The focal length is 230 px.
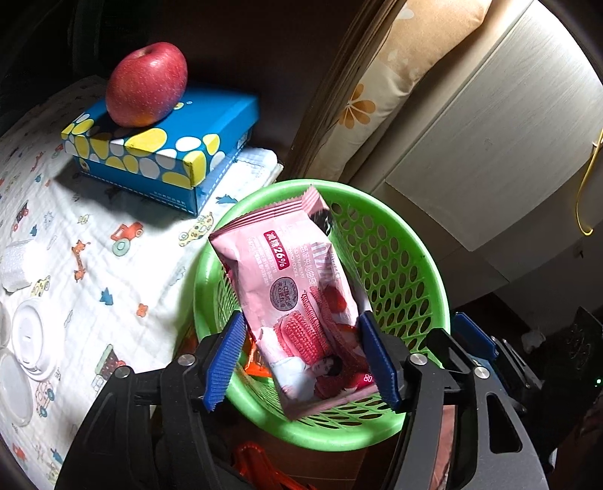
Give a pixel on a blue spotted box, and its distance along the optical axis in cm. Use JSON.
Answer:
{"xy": [162, 151], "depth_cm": 15.6}

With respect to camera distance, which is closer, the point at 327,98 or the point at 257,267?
the point at 257,267

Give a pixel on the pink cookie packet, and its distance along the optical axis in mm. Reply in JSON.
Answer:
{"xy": [298, 298], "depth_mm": 124}

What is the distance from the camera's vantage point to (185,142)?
0.547 ft

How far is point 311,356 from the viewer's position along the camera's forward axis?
12.2cm

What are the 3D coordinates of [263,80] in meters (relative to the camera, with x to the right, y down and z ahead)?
(-0.046, -0.217, 0.224)

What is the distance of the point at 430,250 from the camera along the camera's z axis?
663 mm

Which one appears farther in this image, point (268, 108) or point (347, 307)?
point (268, 108)

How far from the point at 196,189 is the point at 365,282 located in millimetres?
270

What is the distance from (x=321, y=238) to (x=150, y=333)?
0.167 metres

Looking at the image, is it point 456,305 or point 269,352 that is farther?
point 456,305

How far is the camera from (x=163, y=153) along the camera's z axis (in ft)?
0.510

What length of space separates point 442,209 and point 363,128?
11.63 inches

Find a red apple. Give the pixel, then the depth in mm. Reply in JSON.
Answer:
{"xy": [147, 85], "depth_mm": 122}

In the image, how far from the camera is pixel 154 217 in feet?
0.709

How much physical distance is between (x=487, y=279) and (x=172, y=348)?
95.9 centimetres

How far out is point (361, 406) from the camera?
0.677 ft

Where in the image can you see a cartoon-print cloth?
[94,241]

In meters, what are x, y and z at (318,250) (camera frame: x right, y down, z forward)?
(0.009, -0.003, 0.127)

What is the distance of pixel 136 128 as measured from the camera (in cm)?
16.1

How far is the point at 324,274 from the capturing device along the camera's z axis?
12.7cm

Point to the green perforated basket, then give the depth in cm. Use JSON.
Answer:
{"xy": [400, 264], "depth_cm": 29.2}
